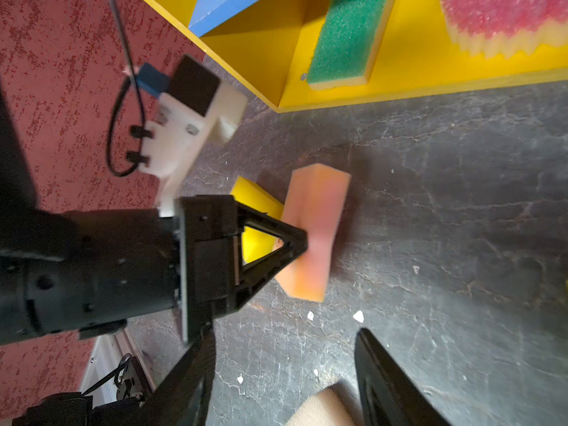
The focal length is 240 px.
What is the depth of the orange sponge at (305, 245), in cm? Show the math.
Actual size: about 10.4 cm
Edges: (294, 296), (323, 165)
Size in pixels = sqrt((323 - 294)^2 + (296 - 165)^2) = 134 px
Distance from the camera = focal length * actual size / size in pixels = 240 * 10.4 / 134 = 18.6 cm
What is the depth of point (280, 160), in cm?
30.8
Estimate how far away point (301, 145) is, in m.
0.292
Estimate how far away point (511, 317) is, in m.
0.145
